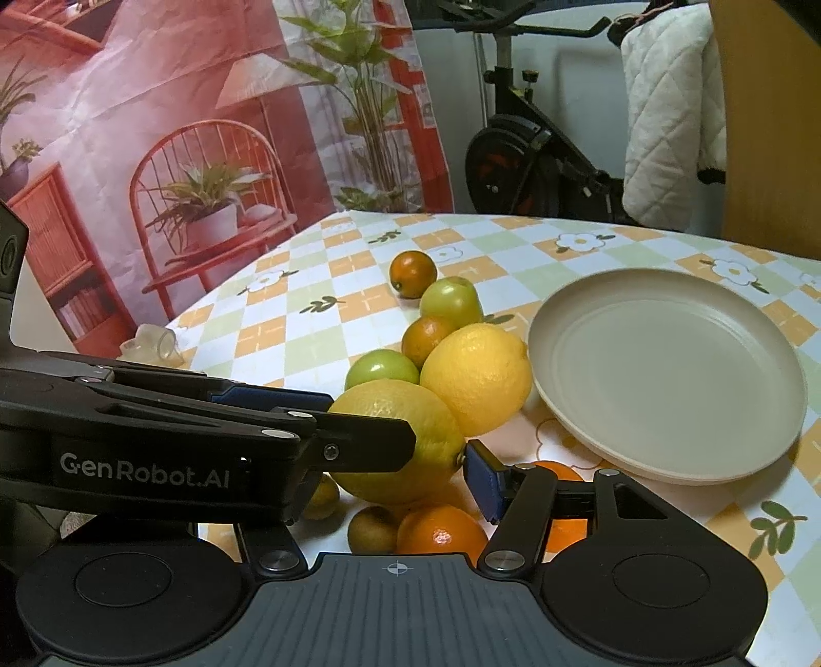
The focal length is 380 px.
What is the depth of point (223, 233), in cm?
89.3
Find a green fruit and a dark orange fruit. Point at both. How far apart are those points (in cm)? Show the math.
Green fruit: pixel (380, 364), depth ≈ 21.3 cm
Dark orange fruit: pixel (411, 267), depth ≈ 32.6 cm
Offset across the image ≈ 8.5 cm
Depth offset = 32.6 - 21.3 = 11.3 cm
Total distance = √(offset across the image² + depth offset²) = √(8.5² + 11.3²) = 14.1 cm
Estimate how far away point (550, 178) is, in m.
1.031
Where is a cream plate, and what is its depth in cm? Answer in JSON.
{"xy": [665, 371], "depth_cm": 19.8}
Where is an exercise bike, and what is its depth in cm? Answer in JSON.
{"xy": [523, 165], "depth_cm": 107.1}
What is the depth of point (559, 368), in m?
0.224
